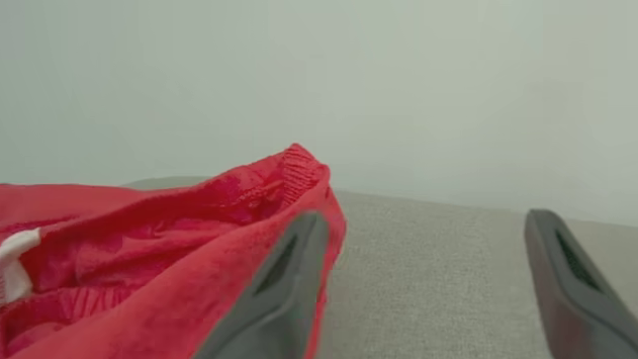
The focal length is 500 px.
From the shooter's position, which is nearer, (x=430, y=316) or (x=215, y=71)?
(x=430, y=316)

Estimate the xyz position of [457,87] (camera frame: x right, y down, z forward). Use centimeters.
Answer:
(16.0, -10.6, 55.8)

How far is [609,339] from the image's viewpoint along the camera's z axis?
67 millimetres

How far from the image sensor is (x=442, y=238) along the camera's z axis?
0.378 meters

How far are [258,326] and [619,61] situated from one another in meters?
0.568

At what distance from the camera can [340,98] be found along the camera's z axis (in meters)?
0.595

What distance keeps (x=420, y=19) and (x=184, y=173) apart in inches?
14.02

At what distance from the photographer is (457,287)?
31.8 cm

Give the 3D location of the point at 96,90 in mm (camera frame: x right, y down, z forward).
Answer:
(-266, -110, 659)

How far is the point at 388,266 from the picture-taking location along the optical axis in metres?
0.343

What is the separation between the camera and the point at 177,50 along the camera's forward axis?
613 millimetres

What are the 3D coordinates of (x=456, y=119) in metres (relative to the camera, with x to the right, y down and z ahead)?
(0.163, -0.071, 0.575)

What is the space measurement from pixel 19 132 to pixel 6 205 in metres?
0.456

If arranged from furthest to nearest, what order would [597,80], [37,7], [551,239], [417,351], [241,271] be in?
[37,7], [597,80], [417,351], [241,271], [551,239]

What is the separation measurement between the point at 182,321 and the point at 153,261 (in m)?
0.056

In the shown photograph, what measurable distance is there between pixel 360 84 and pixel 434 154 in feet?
0.405

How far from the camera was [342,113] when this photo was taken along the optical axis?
602mm

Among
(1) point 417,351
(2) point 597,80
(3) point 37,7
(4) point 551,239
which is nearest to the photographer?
(4) point 551,239

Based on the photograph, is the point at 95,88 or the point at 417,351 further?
the point at 95,88

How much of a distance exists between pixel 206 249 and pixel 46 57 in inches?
22.14

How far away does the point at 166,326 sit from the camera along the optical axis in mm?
190

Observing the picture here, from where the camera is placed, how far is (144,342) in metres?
0.186

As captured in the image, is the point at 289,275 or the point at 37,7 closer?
the point at 289,275
